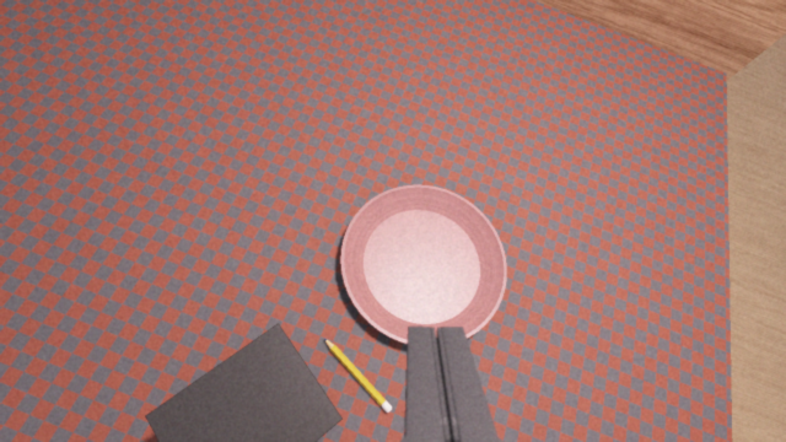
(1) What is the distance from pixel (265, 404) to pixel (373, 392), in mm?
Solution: 129
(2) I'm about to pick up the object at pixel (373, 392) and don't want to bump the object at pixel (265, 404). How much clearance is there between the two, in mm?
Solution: 26
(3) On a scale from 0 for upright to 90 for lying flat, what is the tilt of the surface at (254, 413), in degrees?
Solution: 90
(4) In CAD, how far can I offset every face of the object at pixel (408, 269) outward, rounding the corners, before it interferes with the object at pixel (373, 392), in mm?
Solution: 41
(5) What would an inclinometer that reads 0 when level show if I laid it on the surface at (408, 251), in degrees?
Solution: 0
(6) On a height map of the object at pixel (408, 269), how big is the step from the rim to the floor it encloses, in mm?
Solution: 17
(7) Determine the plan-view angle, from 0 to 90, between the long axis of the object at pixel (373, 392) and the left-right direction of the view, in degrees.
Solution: 45
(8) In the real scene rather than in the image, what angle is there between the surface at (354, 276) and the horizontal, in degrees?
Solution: 37
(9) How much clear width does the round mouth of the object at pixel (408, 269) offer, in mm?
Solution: 181
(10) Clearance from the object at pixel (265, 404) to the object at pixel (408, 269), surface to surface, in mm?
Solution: 71
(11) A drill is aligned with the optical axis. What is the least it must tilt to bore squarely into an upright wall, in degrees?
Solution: 65
